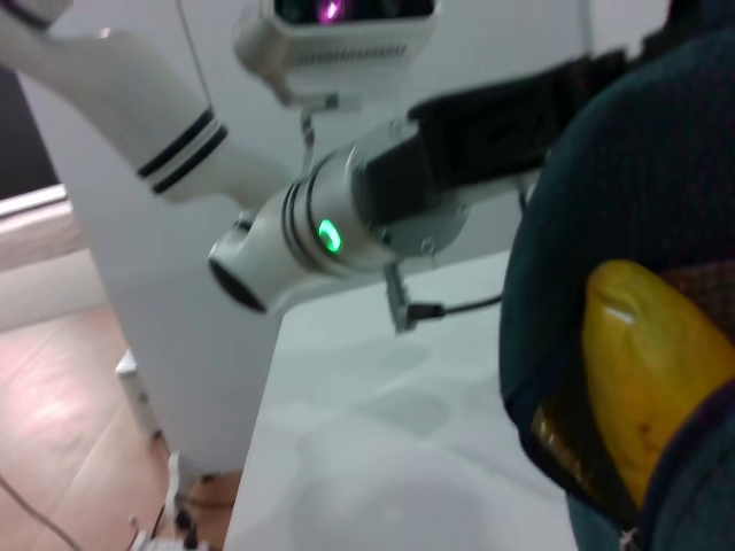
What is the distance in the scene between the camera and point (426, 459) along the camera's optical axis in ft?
1.308

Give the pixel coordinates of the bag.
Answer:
[620,172]

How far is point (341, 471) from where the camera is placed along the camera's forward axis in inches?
16.03

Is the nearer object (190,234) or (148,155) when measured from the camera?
(148,155)

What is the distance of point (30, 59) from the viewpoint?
1.198ft

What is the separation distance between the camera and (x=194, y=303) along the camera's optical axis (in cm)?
146.0

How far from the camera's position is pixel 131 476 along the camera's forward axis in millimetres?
1818

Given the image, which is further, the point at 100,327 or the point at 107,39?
the point at 100,327

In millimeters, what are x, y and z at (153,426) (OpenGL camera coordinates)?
(-609, -410, -1924)

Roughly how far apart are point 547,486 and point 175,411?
1349mm

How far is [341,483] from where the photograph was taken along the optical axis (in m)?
0.395

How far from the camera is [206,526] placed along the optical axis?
1.520 meters

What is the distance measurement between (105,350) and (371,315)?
2363 millimetres

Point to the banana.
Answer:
(649, 392)

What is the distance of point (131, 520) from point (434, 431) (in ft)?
4.736

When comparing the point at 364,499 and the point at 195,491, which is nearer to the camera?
the point at 364,499

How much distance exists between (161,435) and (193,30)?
1191 mm

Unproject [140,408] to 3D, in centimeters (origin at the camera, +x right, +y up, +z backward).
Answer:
(-63.3, -35.3, -189.3)

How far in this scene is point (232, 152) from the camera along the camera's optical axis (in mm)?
404
